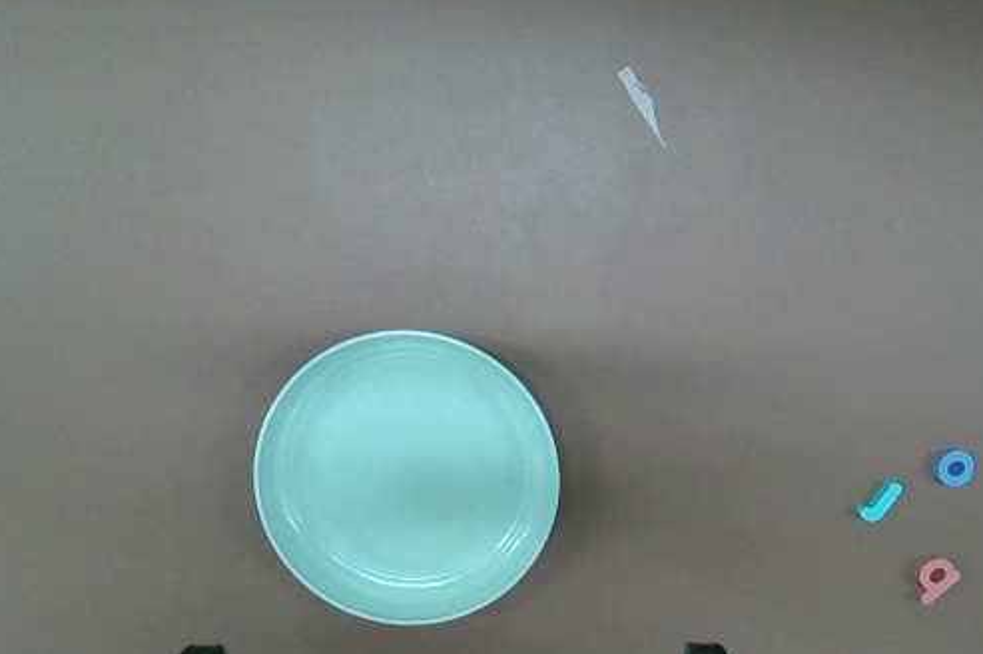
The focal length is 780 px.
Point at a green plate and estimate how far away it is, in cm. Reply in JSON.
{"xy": [405, 469], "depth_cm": 51.9}
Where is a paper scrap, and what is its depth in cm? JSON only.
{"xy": [627, 72], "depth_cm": 48.3}
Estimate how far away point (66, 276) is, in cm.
50.6
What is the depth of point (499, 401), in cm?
50.8
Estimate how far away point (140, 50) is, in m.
0.483
